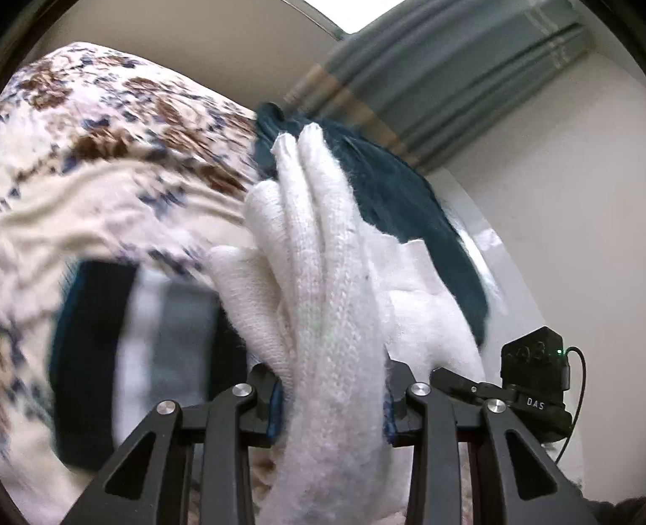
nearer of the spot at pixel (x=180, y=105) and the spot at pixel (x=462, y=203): The spot at pixel (x=180, y=105)
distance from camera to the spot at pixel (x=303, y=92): 978 mm
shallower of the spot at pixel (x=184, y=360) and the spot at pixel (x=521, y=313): The spot at pixel (x=184, y=360)
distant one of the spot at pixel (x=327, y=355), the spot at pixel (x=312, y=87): The spot at pixel (x=312, y=87)
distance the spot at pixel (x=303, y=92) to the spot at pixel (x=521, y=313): 1342 mm
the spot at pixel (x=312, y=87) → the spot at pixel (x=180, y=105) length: 621 mm
